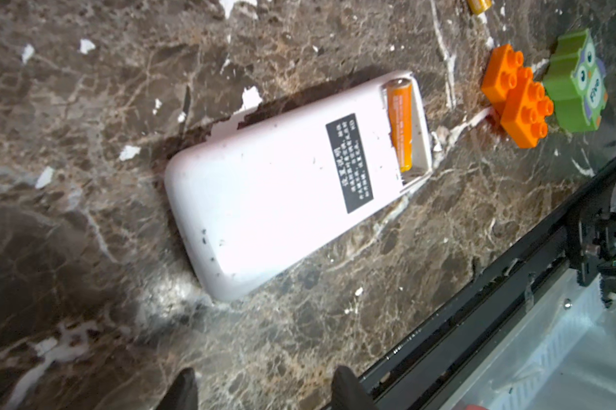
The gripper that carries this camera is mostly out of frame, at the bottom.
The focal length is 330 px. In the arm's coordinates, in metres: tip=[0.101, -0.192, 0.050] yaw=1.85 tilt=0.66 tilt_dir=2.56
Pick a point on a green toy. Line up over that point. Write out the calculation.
Green toy: at (574, 86)
Spot straight below the gripper: (202, 328)
Offset right in the picture ≈ 0.292 m
Offset up in the picture ≈ 0.121 m
Picture right, in the arm's axes = (cos(yaw), sin(yaw)) = (cos(1.85), sin(1.85)) = (-0.276, 0.961)
Picture up, in the arm's axes = (-sin(yaw), cos(yaw)) = (-0.961, -0.276)
Move = offset right × picture right + offset up × picture up = 0.292 × (-0.276, 0.961) + 0.121 × (-0.961, -0.276) = (-0.197, 0.247) m
New position = tip + move = (0.101, -0.192) + (-0.197, 0.247) = (-0.096, 0.055) m
Distance to move = √((-0.197)² + 0.247²) = 0.316 m
Already lined up (within 0.02 m)? 0.316 ≥ 0.02, so no
